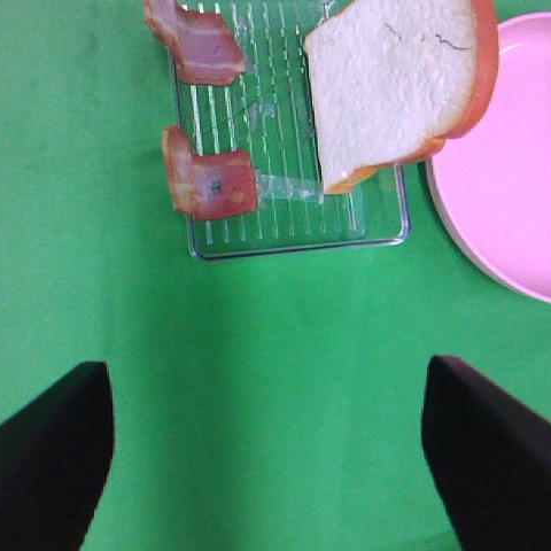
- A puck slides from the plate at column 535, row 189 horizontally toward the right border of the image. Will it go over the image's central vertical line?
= no
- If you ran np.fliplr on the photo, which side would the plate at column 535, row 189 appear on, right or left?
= left
